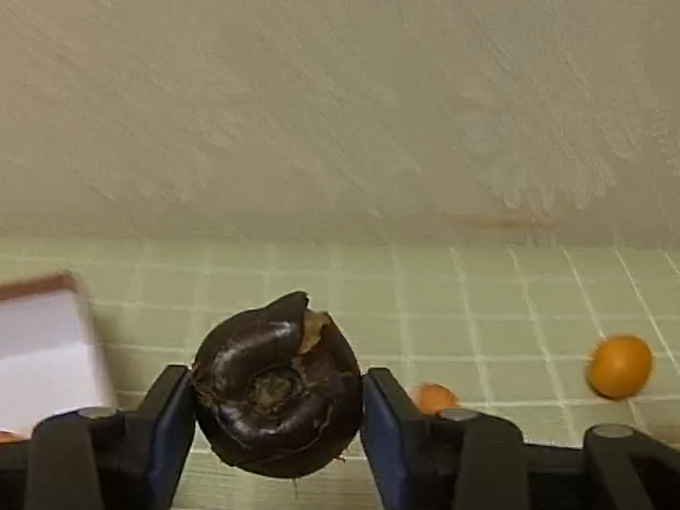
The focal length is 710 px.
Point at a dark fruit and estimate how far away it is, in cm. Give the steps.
Location: (274, 375)
Edges: (246, 309), (309, 473)
Size in pixels = √((309 − 246)² + (473 − 309)²) = 176 px
Actual size ≈ 3.7 cm
Depth = focal length × actual size / size in pixels = 710 × 3.7 / 176 = 14.9 cm
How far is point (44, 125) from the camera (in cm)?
43.9
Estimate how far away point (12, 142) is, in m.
0.446
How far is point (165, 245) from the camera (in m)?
0.436
